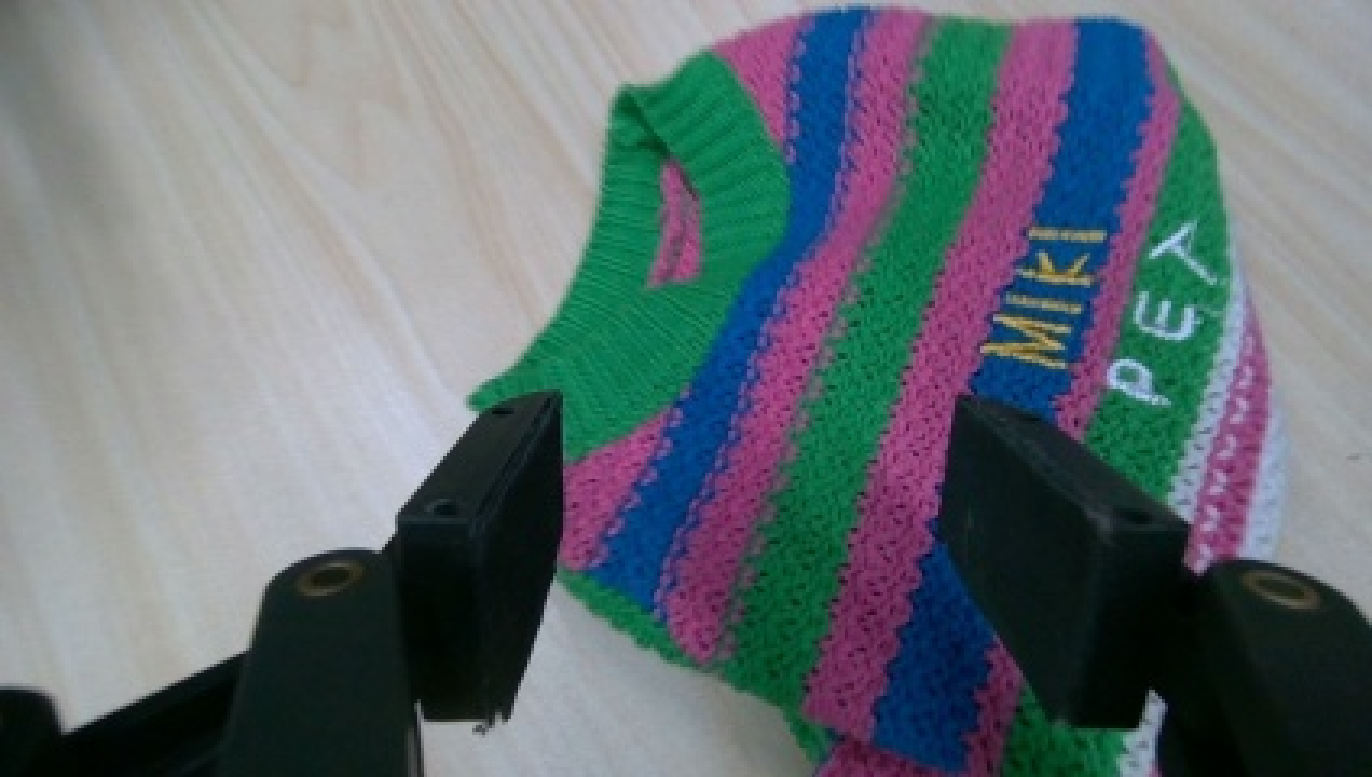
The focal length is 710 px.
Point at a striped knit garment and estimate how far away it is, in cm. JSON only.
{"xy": [910, 225], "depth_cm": 15.2}
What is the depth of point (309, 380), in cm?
19.0
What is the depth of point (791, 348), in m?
0.145
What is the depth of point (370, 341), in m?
0.190
